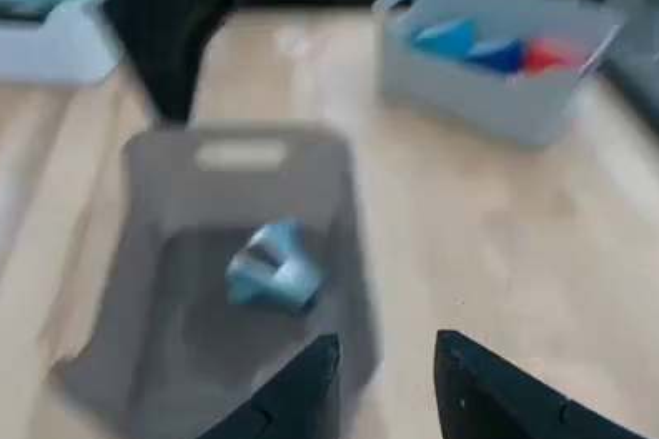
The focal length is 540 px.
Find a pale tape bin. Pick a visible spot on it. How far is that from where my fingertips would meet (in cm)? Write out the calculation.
Where the fingertips would meet: pixel (385, 351), depth: about 10.9 cm
Pale tape bin: pixel (515, 107), depth: about 45.3 cm
Forward = object depth - fingertip depth = 45.3 - 10.9 = 34.4 cm
Right of the fingertips: about 14.3 cm
Down from the fingertips: about -14.8 cm
Distance = sqrt(forward^2 + right^2 + down^2) = sqrt(34.4^2 + 14.3^2 + (-14.8)^2) = 40.1 cm
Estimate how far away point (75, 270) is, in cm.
36.2
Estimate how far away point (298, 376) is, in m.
0.083
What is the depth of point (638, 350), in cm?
33.4
